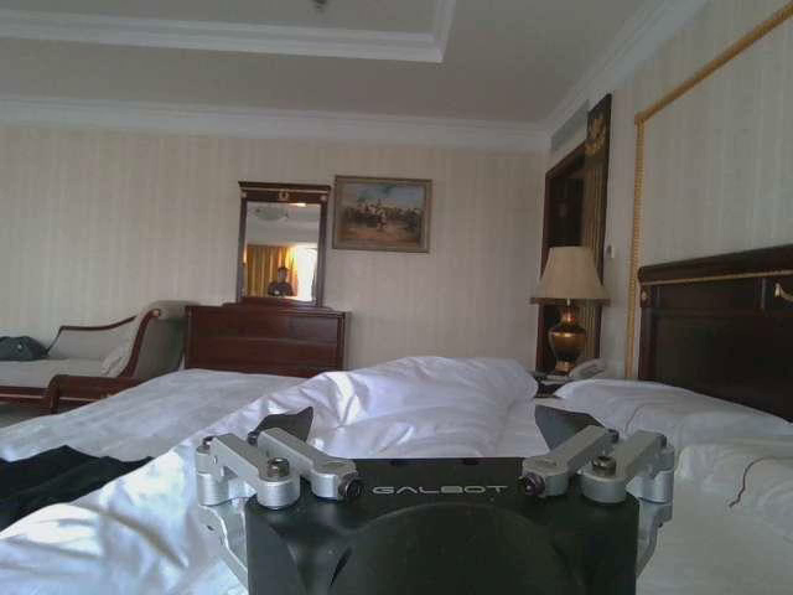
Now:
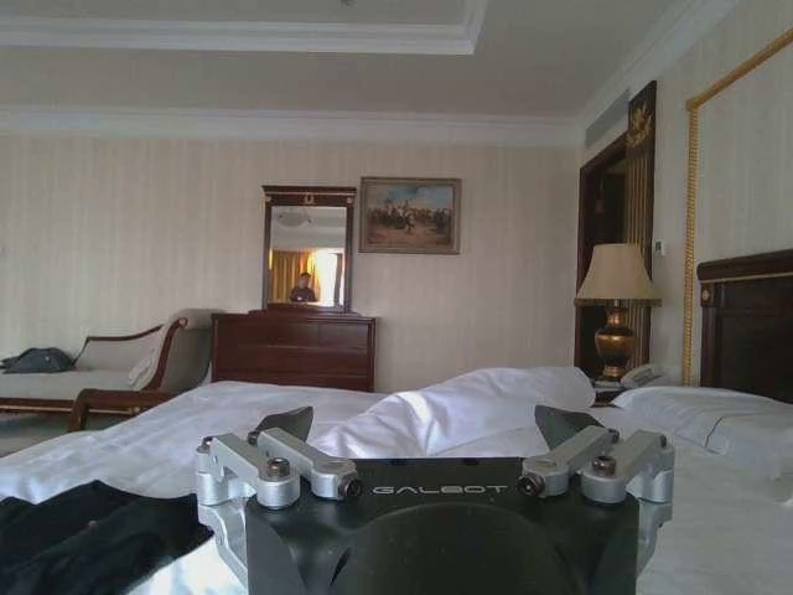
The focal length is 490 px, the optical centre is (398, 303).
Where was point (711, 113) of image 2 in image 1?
[655, 128]
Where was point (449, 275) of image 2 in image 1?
[418, 273]
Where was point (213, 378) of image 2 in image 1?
[185, 367]
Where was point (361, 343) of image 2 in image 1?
[331, 337]
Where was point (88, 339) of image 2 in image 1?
[62, 328]
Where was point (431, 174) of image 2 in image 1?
[404, 174]
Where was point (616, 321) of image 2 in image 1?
[568, 319]
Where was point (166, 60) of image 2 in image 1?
[144, 56]
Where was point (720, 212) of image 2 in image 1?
[659, 220]
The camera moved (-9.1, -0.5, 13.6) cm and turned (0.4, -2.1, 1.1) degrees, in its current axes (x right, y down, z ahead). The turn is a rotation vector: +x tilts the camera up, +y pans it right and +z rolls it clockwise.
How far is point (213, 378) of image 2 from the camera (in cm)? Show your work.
Same point in image 1: (185, 367)
Lens distortion: small
Without the rotation = (185, 367) rotated by (-0.4, 2.1, -1.1) degrees = (207, 373)
Disparity in x = 207 − 213 = -6 px, too small to triangulate
Depth by eye ≈ 345.9 cm
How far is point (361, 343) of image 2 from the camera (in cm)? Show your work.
Same point in image 1: (331, 337)
Lens distortion: small
Without the rotation = (331, 337) rotated by (-0.4, 2.1, -1.1) degrees = (350, 341)
Disparity in x = 350 − 361 = -11 px
Pixels from centre = 350 − 398 = -48 px
Depth = (focal length × move right − pixels from centre × move ahead) ÷ disparity = (490 × (-9.1) − (-48) × 13.6) ÷ (-11) = (-4459 − (-652.8)) ÷ (-11) = -3806.2 ÷ (-11) = 346.0 cm
